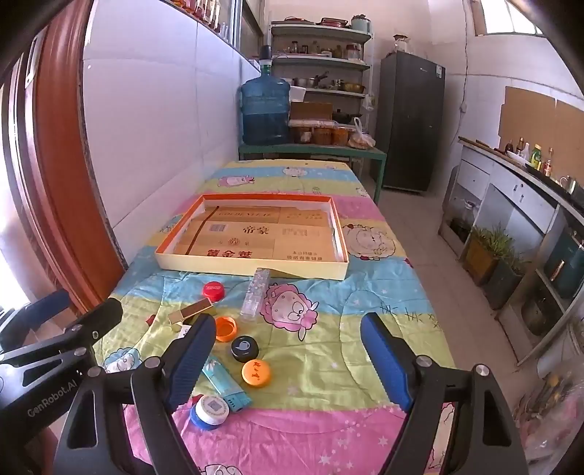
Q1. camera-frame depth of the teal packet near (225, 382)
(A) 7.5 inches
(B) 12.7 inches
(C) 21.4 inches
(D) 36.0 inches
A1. (A)

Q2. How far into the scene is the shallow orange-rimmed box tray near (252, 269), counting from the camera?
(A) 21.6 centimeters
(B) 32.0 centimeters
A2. (B)

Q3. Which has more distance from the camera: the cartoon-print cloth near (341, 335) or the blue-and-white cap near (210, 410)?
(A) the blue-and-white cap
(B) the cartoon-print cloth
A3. (B)

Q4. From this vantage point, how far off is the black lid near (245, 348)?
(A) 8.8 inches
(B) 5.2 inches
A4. (A)

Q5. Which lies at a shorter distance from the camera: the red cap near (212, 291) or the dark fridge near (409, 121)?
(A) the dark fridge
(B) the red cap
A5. (B)

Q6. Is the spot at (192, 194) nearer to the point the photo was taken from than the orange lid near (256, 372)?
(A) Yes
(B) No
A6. (B)

